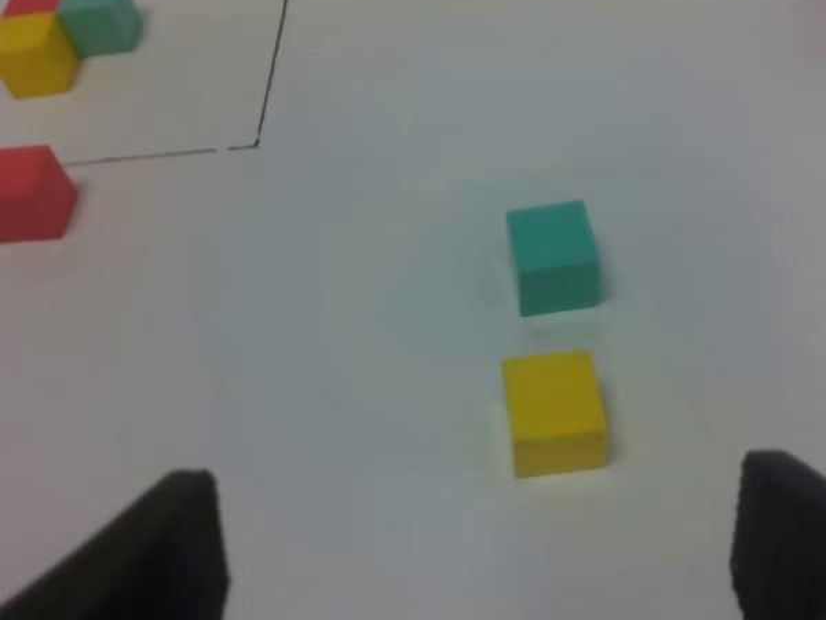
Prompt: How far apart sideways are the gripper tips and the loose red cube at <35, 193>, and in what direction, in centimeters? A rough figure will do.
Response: Approximately 20 cm left.

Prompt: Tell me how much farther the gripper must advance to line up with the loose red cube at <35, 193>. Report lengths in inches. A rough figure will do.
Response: 13 in in the pointing direction.

